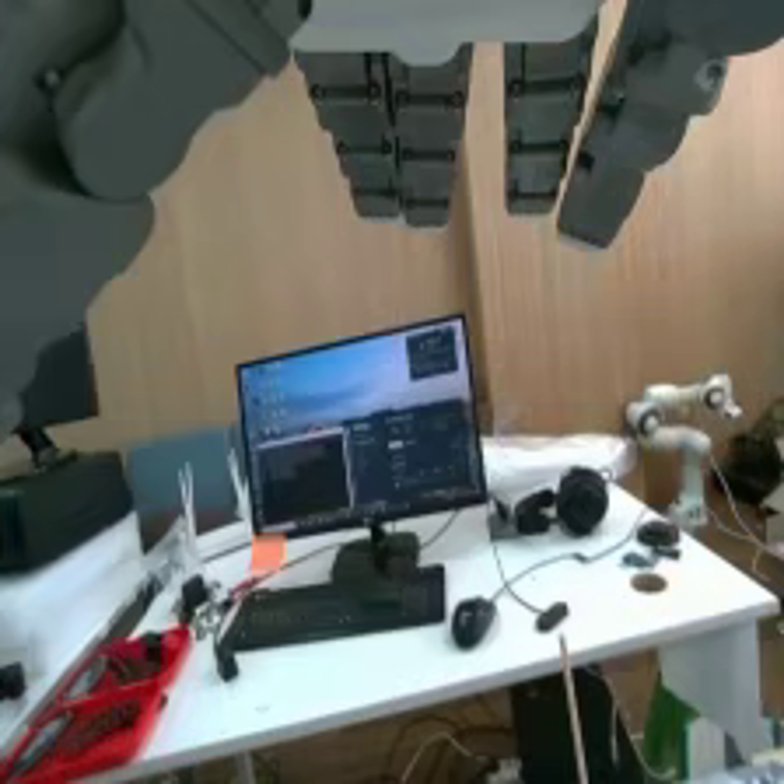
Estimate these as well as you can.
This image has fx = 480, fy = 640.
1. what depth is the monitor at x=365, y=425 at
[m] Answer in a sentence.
The estimated depth of the monitor at x=365, y=425 from the camera is 1.100 m.
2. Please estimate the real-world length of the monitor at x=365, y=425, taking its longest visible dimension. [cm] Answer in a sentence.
Measured end to end, the monitor at x=365, y=425 is approximately 53.4 cm.
